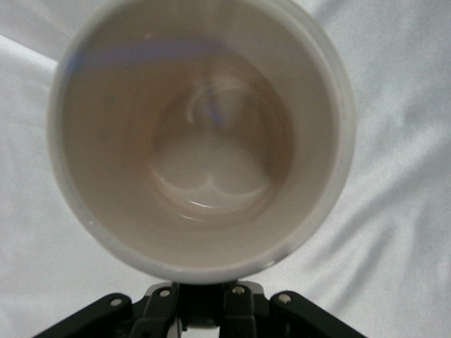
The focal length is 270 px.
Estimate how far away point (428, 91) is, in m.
0.200
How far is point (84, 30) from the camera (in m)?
0.184
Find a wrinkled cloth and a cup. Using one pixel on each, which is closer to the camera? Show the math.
Wrinkled cloth: pixel (375, 267), depth ≈ 20.7 cm
Cup: pixel (201, 126), depth ≈ 17.1 cm
Comparison: 17.1 < 20.7
Answer: cup
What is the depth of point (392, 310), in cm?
20.8
